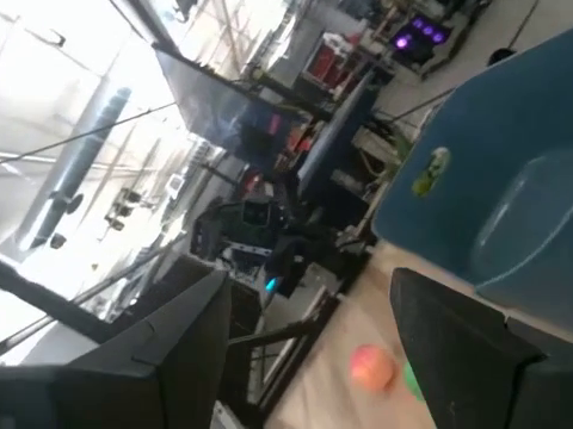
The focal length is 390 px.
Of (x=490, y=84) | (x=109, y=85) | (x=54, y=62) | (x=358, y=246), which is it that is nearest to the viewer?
(x=490, y=84)

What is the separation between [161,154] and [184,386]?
459.3 centimetres

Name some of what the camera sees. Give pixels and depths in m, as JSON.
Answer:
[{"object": "tub", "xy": [537, 179], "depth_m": 0.401}, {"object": "peach", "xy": [371, 368], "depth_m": 0.444}]

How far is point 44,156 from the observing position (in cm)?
344.5

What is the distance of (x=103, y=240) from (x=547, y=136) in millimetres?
4526

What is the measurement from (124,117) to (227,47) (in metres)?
1.576

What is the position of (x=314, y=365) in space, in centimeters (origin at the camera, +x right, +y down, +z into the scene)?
(5.0, 27.2, 69.7)

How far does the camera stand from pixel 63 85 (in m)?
3.212

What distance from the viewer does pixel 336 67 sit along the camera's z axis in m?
4.708

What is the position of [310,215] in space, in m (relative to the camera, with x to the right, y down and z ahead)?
(0.071, 0.002, 1.143)

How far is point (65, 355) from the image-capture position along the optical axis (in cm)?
390.2

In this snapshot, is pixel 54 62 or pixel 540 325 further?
pixel 54 62

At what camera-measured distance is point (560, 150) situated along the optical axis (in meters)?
0.385

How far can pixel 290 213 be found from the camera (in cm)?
80.4

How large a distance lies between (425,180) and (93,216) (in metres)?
4.440

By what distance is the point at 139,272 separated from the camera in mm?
4440

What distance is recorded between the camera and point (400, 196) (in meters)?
0.435

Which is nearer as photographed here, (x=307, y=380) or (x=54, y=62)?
(x=307, y=380)
